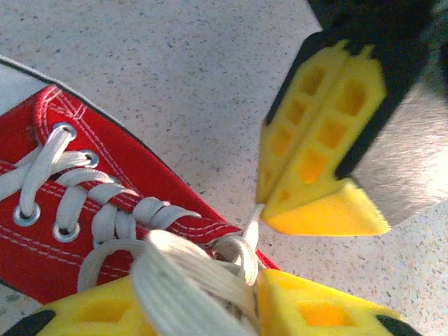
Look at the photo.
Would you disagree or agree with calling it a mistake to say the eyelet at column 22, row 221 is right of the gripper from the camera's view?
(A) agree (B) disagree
A
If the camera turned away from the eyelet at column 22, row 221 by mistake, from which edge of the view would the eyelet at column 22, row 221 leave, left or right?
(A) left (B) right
A
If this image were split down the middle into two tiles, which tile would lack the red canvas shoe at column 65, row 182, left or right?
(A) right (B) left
A
